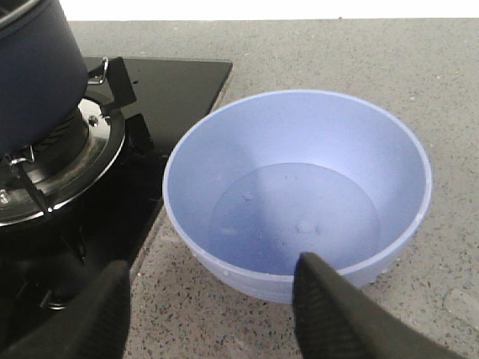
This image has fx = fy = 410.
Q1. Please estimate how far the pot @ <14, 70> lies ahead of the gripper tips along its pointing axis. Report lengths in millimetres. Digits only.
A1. 182

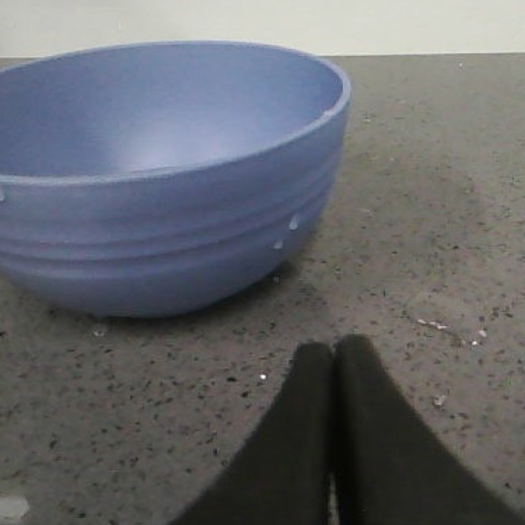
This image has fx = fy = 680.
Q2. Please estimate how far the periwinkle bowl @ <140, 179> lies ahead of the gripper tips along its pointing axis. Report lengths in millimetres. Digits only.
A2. 71

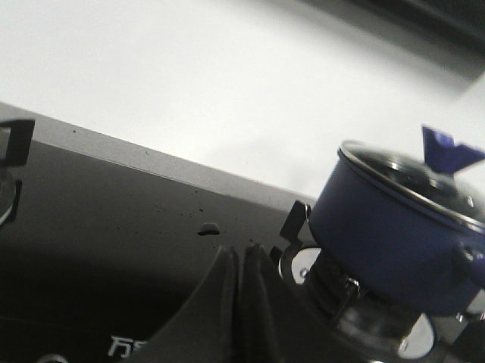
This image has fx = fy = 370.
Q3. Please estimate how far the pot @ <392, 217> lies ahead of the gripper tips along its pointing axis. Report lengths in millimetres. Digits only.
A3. 153

